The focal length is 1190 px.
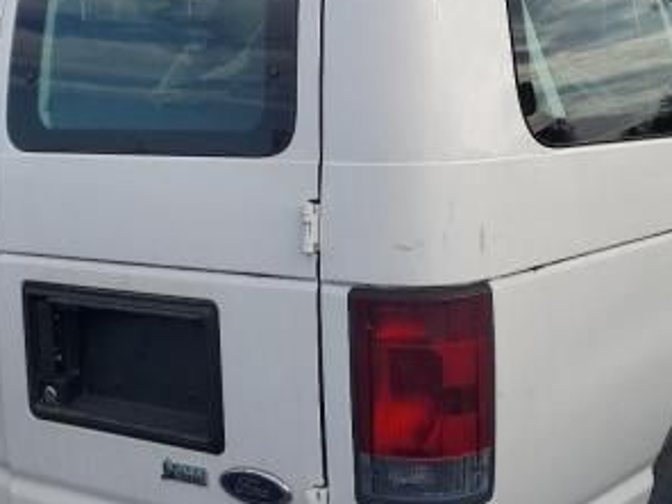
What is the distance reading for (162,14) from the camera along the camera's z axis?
7.77 ft

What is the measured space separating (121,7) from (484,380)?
3.51 ft

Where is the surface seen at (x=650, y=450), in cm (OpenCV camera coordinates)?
(69, 44, 258)

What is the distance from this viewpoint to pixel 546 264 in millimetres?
2167

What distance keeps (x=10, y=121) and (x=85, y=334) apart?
19.1 inches

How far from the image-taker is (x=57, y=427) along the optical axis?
255 centimetres

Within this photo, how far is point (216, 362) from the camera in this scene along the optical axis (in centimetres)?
224

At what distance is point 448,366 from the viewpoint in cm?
203

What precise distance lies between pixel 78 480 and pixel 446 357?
0.95 m

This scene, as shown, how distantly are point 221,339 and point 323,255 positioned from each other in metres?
0.30

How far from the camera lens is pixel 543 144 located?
2201 millimetres

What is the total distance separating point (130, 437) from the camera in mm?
2424

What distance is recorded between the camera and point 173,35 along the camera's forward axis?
7.71 feet

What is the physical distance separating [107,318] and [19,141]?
0.43m

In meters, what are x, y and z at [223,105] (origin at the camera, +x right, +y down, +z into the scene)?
(-0.21, -0.27, 2.23)

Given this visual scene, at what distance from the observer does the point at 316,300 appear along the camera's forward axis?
2.08m

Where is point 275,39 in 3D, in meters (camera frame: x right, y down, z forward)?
(-0.11, -0.39, 2.18)

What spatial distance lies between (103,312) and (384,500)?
732 millimetres
